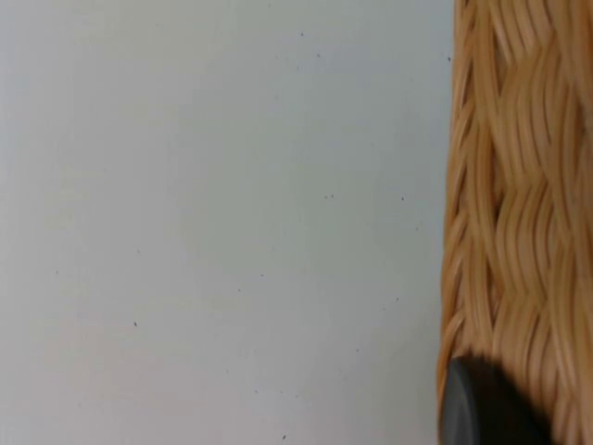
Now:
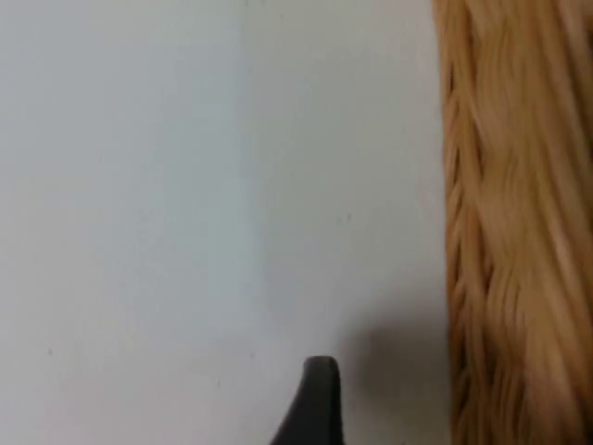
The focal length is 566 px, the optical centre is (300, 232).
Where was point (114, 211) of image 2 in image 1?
[192, 177]
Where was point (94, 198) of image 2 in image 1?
[180, 168]
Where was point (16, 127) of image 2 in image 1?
[137, 118]
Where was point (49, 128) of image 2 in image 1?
[156, 121]
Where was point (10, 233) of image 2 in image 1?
[127, 183]
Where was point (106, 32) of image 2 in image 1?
[196, 65]
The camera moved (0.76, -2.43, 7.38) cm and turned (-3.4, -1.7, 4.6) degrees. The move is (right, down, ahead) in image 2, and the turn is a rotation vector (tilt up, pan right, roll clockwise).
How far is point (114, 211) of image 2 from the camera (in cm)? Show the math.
Same point in image 1: (192, 177)
Lens distortion: small
Corrected for the turn = (192, 177) rotated by (3.4, 1.7, -4.6) degrees = (203, 151)
Shift in x = 203 - 114 = 89 px
Pixels from centre = 203 - 300 = -97 px
Depth = (focal length * move right - pixels from centre * move ahead) / shift = (566 * 0.76 - (-97) * 7.38) / 89 = (430.16 - (-715.86)) / 89 = 1146.02 / 89 = 12.9 cm
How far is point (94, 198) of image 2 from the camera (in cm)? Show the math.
Same point in image 1: (180, 168)
Lens distortion: small
Corrected for the turn = (180, 168) rotated by (3.4, 1.7, -4.6) degrees = (190, 143)
Shift in x = 190 - 94 = 96 px
Pixels from centre = 190 - 300 = -110 px
Depth = (focal length * move right - pixels from centre * move ahead) / shift = (566 * 0.76 - (-110) * 7.38) / 96 = (430.16 - (-811.8)) / 96 = 1241.96 / 96 = 12.9 cm
